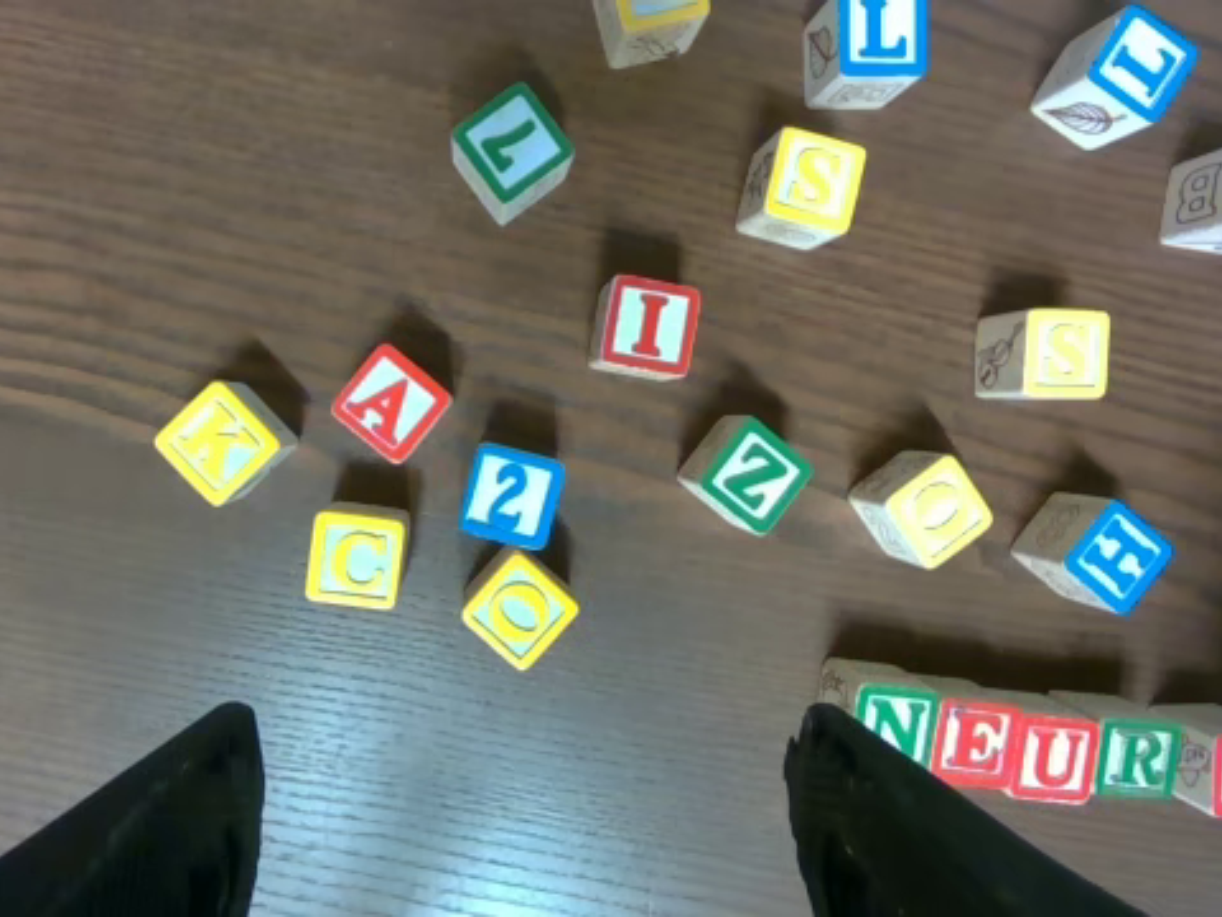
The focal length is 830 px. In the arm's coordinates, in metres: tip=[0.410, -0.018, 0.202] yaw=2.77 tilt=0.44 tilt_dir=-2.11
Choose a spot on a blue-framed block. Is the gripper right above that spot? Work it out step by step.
Blue-framed block: at (500, 526)
Where the gripper would land: (472, 538)
Gap right in the picture ~ 0.008 m
Gap up in the picture ~ 0.008 m
Picture right, in the arm's axes = (cos(yaw), sin(yaw)) = (cos(2.77), sin(2.77)) = (-0.932, 0.363)
Picture up, in the arm's axes = (-sin(yaw), cos(yaw)) = (-0.363, -0.932)
Move = gap right * picture right + gap up * picture up = 0.008 * (-0.932, 0.363) + 0.008 * (-0.363, -0.932) = (-0.010, -0.005) m
Goal = tip + move = (0.410, -0.018) + (-0.010, -0.005) = (0.400, -0.023) m
Length of the move = sqrt((-0.010)**2 + (-0.005)**2) = 0.011 m
Lined up (within 0.02 m)? 0.011 < 0.02, so yes
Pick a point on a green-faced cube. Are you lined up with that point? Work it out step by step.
Green-faced cube: at (744, 472)
Where the gripper would land: (472, 538)
Gap right in the picture ~ 0.090 m
Gap up in the picture ~ 0.026 m
Picture right, in the arm's axes = (cos(yaw), sin(yaw)) = (cos(2.77), sin(2.77)) = (-0.932, 0.363)
Picture up, in the arm's axes = (-sin(yaw), cos(yaw)) = (-0.363, -0.932)
Move = gap right * picture right + gap up * picture up = 0.090 * (-0.932, 0.363) + 0.026 * (-0.363, -0.932) = (-0.093, 0.008) m
Goal = tip + move = (0.410, -0.018) + (-0.093, 0.008) = (0.317, -0.010) m
Length of the move = sqrt((-0.093)**2 + 0.008**2) = 0.093 m
Lined up (within 0.02 m)? 0.093 >= 0.02, so no
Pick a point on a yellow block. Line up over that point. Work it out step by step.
Yellow block: at (523, 607)
Where the gripper would land: (472, 538)
Gap right in the picture ~ 0.016 m
Gap up in the picture ~ -0.019 m
Picture right, in the arm's axes = (cos(yaw), sin(yaw)) = (cos(2.77), sin(2.77)) = (-0.932, 0.363)
Picture up, in the arm's axes = (-sin(yaw), cos(yaw)) = (-0.363, -0.932)
Move = gap right * picture right + gap up * picture up = 0.016 * (-0.932, 0.363) + (-0.019) * (-0.363, -0.932) = (-0.008, 0.024) m
Goal = tip + move = (0.410, -0.018) + (-0.008, 0.024) = (0.402, 0.006) m
Length of the move = sqrt((-0.008)**2 + 0.024**2) = 0.025 m
Lined up before the move (within 0.02 m)? 0.025 >= 0.02, so no
